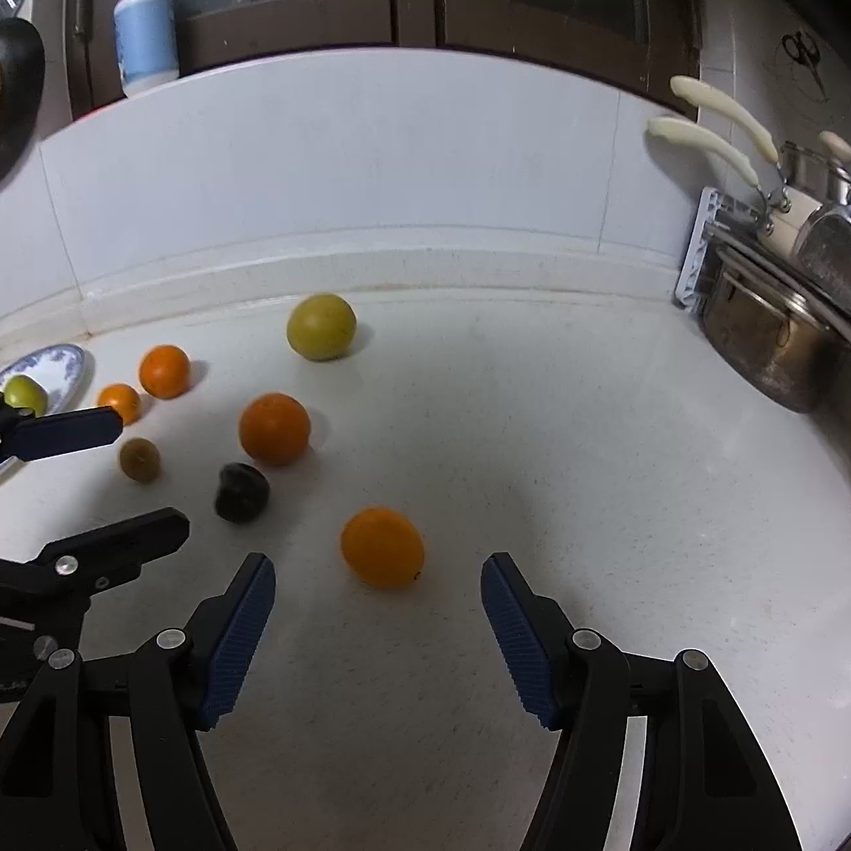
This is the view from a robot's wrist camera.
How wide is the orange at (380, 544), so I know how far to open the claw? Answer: 37 mm
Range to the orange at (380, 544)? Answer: 160 mm
